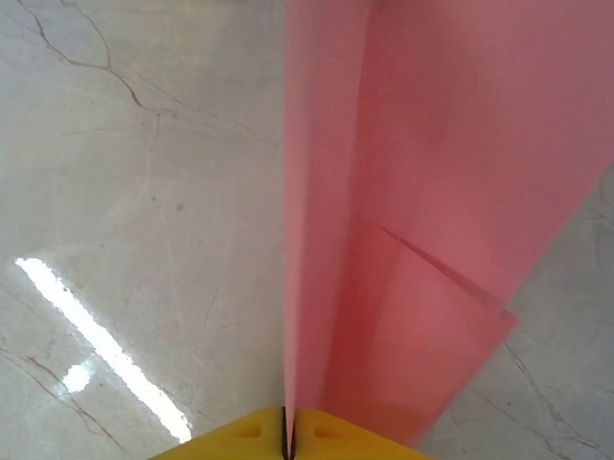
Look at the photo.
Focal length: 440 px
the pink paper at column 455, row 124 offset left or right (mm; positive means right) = 37
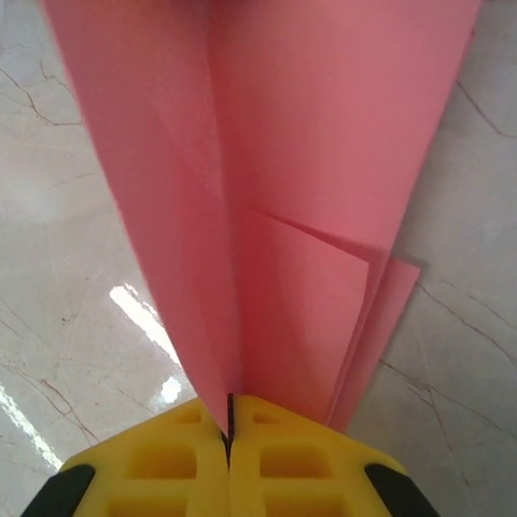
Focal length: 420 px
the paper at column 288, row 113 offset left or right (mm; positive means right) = 13
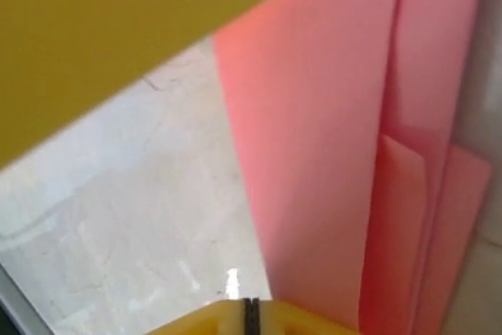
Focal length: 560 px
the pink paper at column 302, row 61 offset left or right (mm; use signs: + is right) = 7
